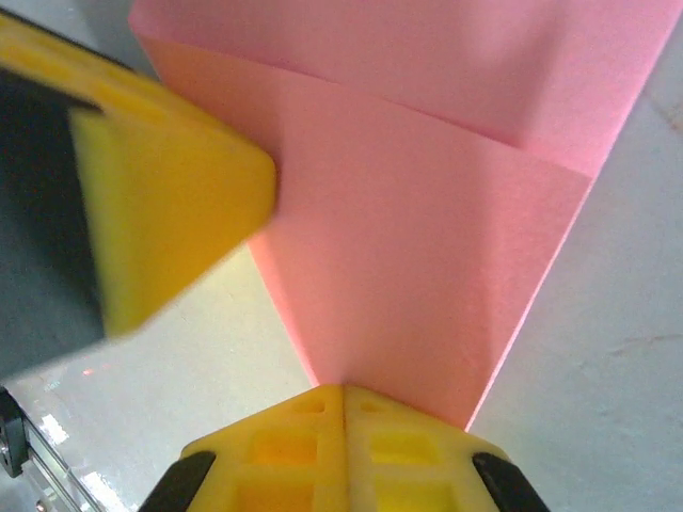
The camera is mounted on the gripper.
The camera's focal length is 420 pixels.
Prompt: How far would the fingers have to move in a straight line to touch the thin pink-red paper sheet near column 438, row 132? (Unit: millimetres) No need to be exact. Digits only.
Response: 62

